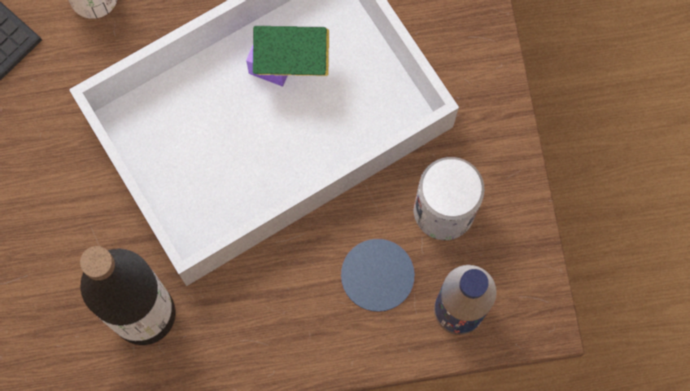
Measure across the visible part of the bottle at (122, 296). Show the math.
Real size ≈ 7.2 cm
Edges: (102, 319), (149, 266)
Size in pixels = √((149 - 102)² + (319 - 266)²) = 71 px
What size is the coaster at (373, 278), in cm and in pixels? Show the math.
Real size ≈ 8.7 cm
Edges: (352, 300), (403, 249)
Size in pixels = √((403 - 352)² + (300 - 249)²) = 72 px
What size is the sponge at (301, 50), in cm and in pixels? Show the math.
Real size ≈ 9.0 cm
Edges: (253, 50), (329, 51)
Size in pixels = √((329 - 253)² + (51 - 50)²) = 76 px
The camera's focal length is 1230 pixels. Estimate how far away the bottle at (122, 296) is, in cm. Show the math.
Distance = focal length · real size / size in pixels = 1230 · 7.2 / 71 = 124.7 cm
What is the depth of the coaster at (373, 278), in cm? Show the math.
Distance = focal length · real size / size in pixels = 1230 · 8.7 / 72 = 148.6 cm
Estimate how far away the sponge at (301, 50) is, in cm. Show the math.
Distance = focal length · real size / size in pixels = 1230 · 9.0 / 76 = 145.7 cm
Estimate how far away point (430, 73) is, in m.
1.463
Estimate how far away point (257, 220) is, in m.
1.415
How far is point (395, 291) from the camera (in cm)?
146.7
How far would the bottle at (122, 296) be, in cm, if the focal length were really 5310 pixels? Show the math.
Distance = focal length · real size / size in pixels = 5310 · 7.2 / 71 = 538.5 cm
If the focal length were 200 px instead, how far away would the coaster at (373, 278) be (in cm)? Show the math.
Distance = focal length · real size / size in pixels = 200 · 8.7 / 72 = 24.2 cm
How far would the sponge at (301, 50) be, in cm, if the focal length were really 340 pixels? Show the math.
Distance = focal length · real size / size in pixels = 340 · 9.0 / 76 = 40.3 cm
